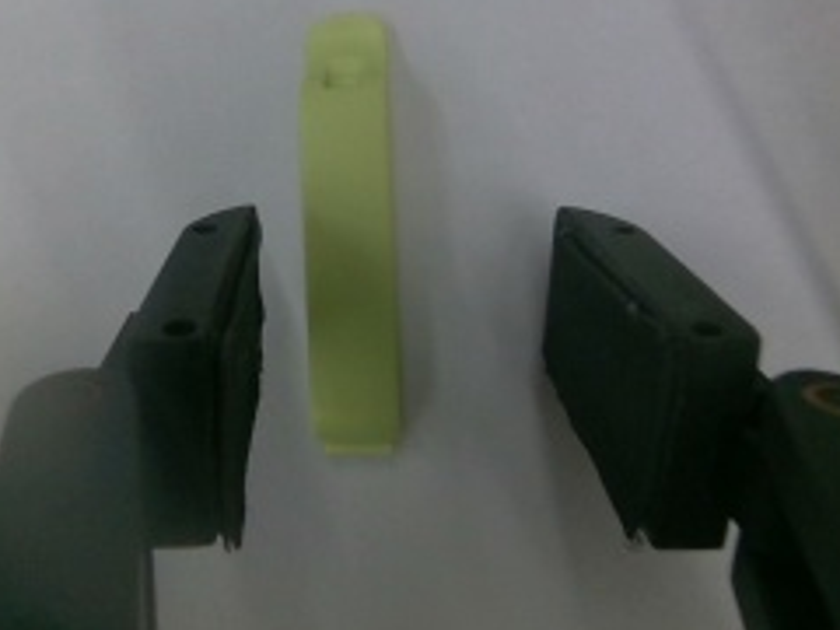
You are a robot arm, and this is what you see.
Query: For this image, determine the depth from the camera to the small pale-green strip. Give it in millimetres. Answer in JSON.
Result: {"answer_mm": 111}
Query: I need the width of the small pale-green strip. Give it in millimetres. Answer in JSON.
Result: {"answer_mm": 13}
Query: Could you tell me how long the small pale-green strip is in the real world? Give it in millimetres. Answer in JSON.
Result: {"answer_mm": 68}
